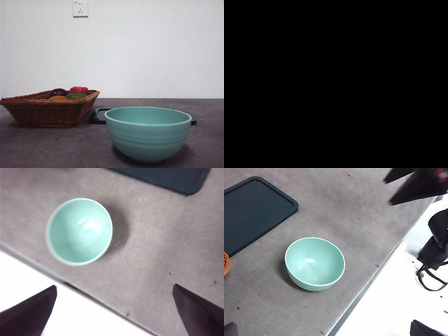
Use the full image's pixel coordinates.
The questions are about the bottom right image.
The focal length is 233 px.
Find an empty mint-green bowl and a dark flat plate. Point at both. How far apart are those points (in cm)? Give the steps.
Empty mint-green bowl: at (314, 263), depth ≈ 51.8 cm
Dark flat plate: at (238, 214), depth ≈ 55.3 cm
Gap across the image ≈ 21.3 cm
Depth gap = 55.3 - 51.8 = 3.5 cm
Straight-line distance = √(gap across the image² + depth gap²) = √(21.3² + 3.5²) = 21.6 cm
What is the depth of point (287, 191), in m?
0.644
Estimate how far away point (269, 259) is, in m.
0.502
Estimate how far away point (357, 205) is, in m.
0.675
